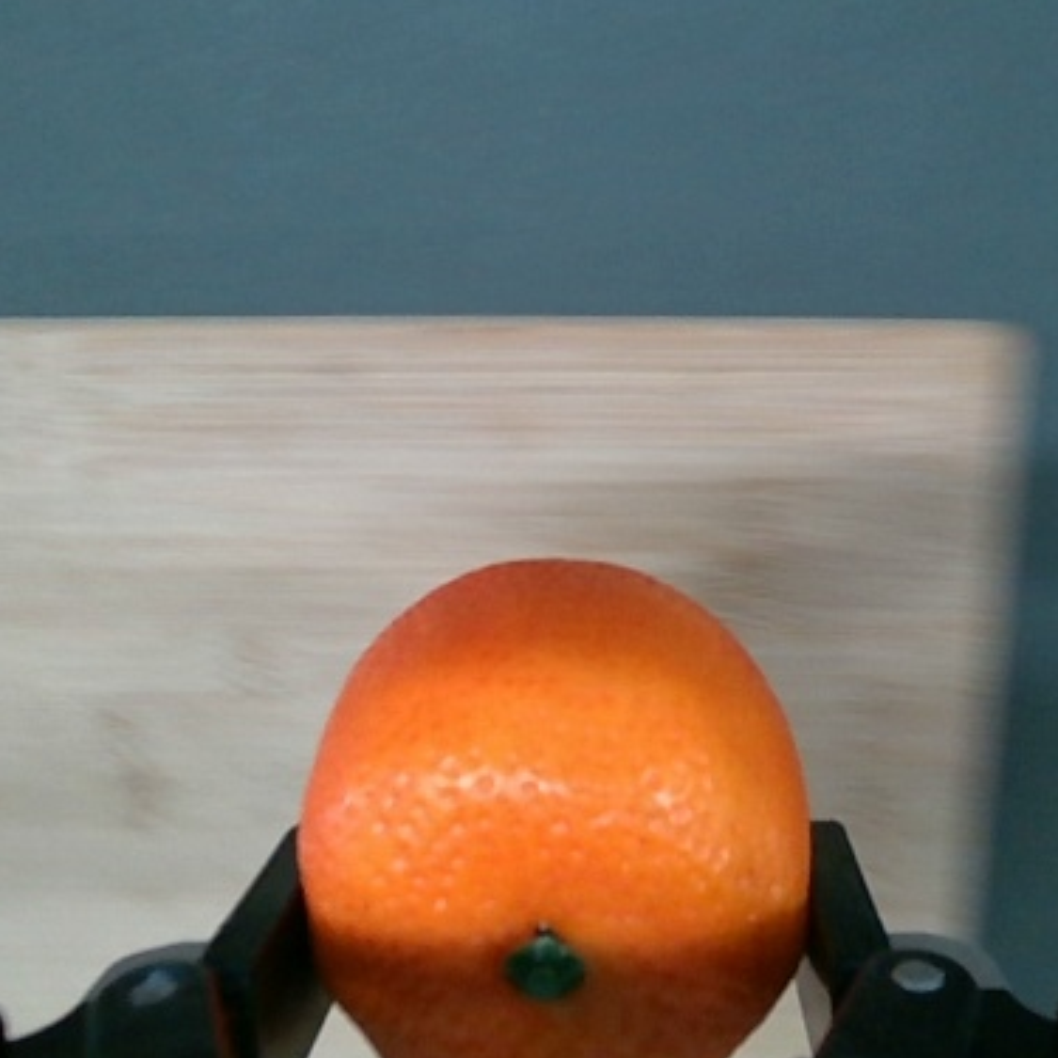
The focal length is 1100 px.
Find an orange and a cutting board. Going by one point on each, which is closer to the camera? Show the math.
Orange: at (557, 825), depth ≈ 12.0 cm
Cutting board: at (60, 576), depth ≈ 26.1 cm
Depths: 12.0 < 26.1
Answer: orange
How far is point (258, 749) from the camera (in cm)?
27.3
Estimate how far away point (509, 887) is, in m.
0.12
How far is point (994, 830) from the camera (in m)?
0.29
